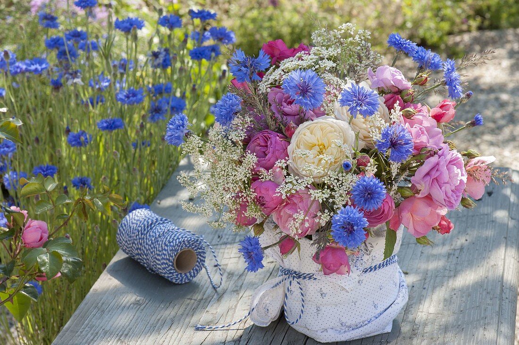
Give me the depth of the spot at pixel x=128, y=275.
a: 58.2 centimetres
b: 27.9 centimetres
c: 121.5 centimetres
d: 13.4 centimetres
c
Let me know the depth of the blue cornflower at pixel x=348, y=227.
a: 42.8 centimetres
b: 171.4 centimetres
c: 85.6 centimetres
c
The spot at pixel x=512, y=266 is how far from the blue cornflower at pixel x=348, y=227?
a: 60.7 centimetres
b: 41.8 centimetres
b
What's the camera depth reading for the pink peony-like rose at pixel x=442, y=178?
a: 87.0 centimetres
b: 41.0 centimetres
a
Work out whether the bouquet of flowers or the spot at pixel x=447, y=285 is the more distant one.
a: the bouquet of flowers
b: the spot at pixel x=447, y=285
b
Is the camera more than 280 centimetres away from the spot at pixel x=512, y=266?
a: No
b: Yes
a
